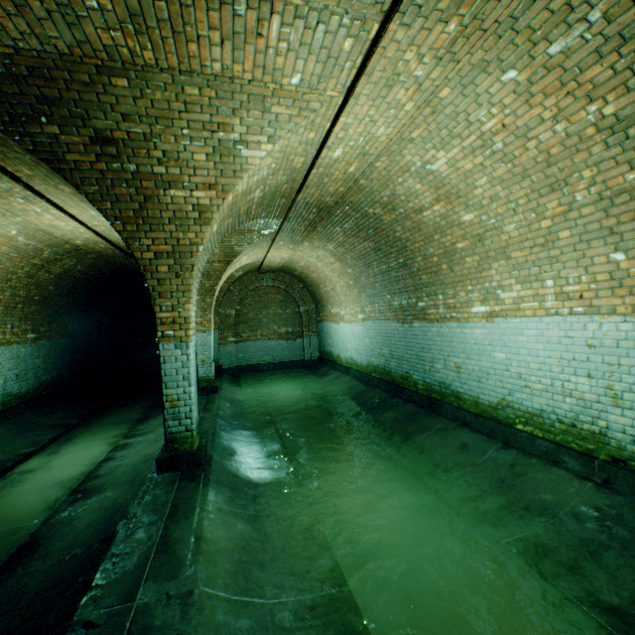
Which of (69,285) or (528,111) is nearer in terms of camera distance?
(528,111)

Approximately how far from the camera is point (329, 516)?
4.03 meters

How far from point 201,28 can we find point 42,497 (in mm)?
6537

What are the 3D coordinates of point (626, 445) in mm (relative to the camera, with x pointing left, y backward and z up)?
(-3310, -3400, -1376)

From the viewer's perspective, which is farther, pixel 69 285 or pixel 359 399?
pixel 69 285

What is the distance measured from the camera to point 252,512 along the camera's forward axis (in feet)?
12.6

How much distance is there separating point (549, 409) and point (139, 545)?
499 centimetres

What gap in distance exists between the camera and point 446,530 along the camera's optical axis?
3.64 meters

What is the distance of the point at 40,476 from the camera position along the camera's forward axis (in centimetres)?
564

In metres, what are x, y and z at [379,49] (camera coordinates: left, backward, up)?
(-0.52, -2.67, 2.26)

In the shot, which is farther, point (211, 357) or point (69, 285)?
point (69, 285)

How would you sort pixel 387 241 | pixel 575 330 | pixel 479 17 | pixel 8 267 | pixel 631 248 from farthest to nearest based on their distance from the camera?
pixel 8 267
pixel 387 241
pixel 575 330
pixel 631 248
pixel 479 17

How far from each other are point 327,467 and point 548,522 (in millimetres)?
3021

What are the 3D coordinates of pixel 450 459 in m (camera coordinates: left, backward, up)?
(-2.08, -4.95, -2.22)

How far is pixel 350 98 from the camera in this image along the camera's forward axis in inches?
128

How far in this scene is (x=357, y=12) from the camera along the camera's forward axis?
2.44 m

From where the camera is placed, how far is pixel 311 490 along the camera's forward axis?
4.66 m

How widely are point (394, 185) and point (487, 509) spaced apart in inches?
188

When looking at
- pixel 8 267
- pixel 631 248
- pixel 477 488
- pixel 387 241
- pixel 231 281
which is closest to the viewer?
pixel 631 248

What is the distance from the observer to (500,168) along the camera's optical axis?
12.8 feet

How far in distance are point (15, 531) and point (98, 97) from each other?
5.30 metres

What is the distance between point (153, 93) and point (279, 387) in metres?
10.2

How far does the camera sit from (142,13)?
2363mm
